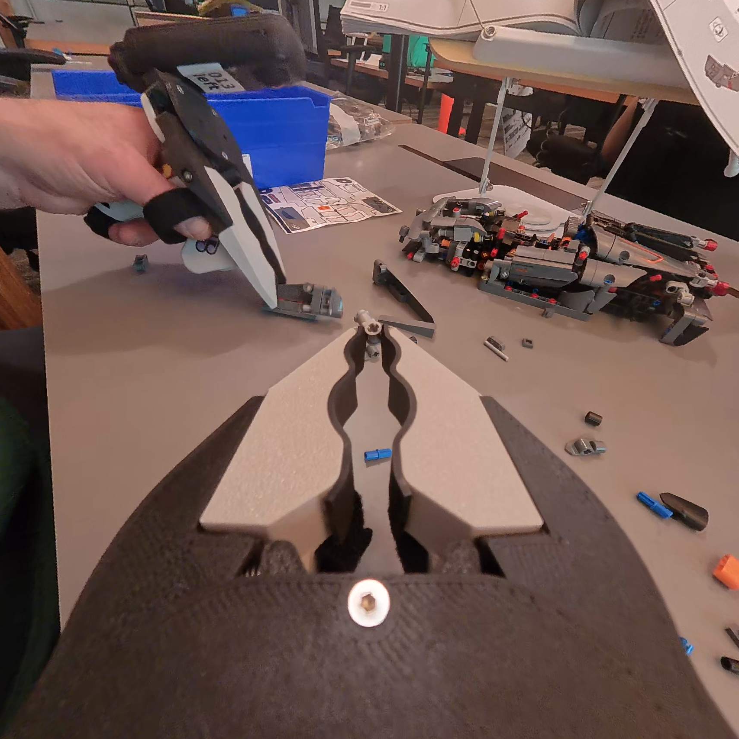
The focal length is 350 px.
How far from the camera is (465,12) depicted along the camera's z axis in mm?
344

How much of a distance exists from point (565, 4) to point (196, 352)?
1.439 feet

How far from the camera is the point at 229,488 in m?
0.070

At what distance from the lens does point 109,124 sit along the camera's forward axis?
222mm

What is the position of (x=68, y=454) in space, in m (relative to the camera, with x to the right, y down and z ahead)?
(-0.164, 0.046, 0.193)

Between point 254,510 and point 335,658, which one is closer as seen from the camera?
point 335,658

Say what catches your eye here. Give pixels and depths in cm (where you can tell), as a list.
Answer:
- printed sheet (330, 203): 46.2 cm
- blue bin (281, 127): 43.5 cm
- flat grey strip (407, 327)
- long black wedge panel (400, 291): 31.4 cm
- part-built lego model (565, 261): 29.4 cm
- orange brick (730, 572): 16.5 cm

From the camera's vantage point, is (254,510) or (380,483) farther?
(380,483)

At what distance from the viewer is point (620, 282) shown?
28.3cm

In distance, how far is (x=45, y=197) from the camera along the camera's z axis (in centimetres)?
23.9

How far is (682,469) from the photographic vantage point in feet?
0.696

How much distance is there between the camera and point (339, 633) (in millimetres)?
47

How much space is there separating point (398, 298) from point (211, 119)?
19.7 centimetres

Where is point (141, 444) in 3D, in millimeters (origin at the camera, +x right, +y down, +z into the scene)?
(-130, 42, 201)

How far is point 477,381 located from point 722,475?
0.153 m

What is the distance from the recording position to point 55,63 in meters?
0.998

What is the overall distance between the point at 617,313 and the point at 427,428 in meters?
0.327

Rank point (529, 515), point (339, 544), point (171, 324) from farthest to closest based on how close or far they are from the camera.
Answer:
1. point (171, 324)
2. point (339, 544)
3. point (529, 515)
